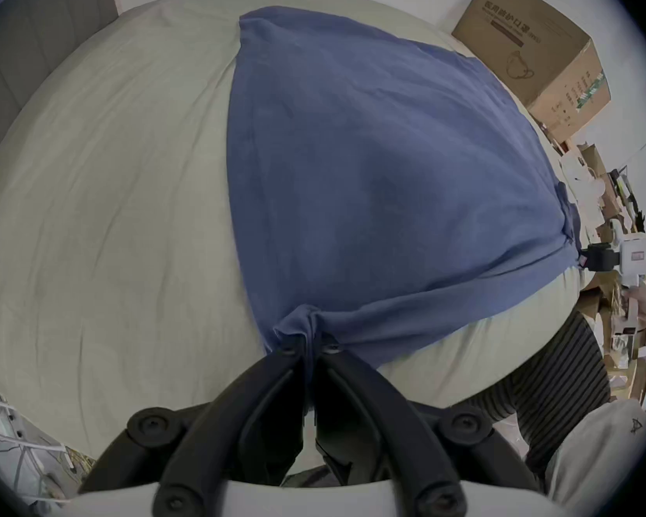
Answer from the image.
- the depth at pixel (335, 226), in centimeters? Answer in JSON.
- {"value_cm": 12.2}
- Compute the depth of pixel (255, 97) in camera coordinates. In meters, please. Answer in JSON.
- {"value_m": 0.135}
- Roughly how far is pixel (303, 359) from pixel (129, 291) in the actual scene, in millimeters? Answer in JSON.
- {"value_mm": 97}
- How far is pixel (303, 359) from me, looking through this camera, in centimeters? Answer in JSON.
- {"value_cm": 9.0}
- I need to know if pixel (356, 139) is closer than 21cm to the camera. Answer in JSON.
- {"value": true}
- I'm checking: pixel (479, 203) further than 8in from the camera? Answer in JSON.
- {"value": false}
